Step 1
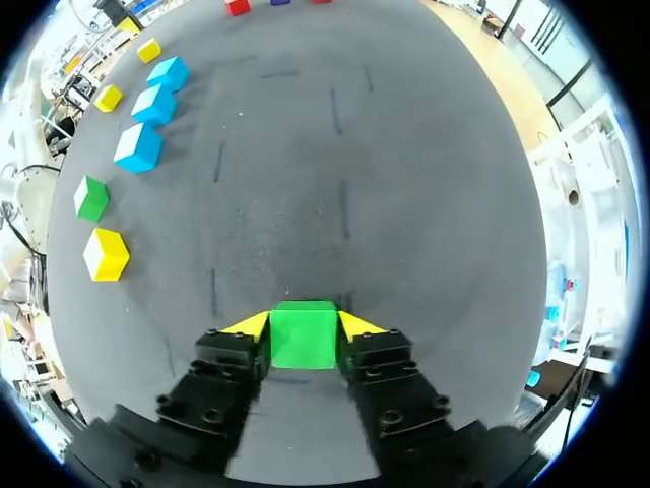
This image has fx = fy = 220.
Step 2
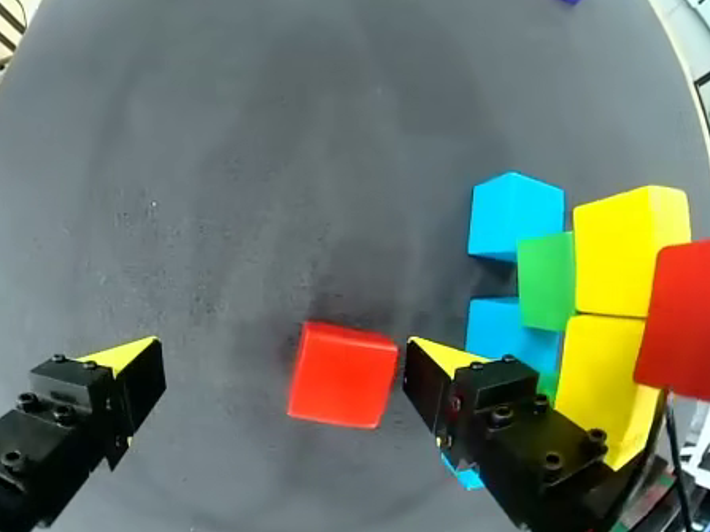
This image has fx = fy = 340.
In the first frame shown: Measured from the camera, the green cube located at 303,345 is 8.6cm away.
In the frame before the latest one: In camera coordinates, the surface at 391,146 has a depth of 13.1cm.
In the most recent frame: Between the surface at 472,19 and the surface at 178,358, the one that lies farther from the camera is the surface at 472,19.
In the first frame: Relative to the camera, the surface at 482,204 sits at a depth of 12.3cm.
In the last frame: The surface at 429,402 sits 8.8cm from the camera.
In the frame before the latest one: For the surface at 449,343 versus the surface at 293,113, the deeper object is the surface at 293,113.
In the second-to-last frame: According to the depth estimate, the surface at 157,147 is 13.6cm from the camera.
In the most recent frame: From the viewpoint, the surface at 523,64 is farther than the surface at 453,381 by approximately 7.4cm.
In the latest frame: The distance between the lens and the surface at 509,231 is 11.2cm.
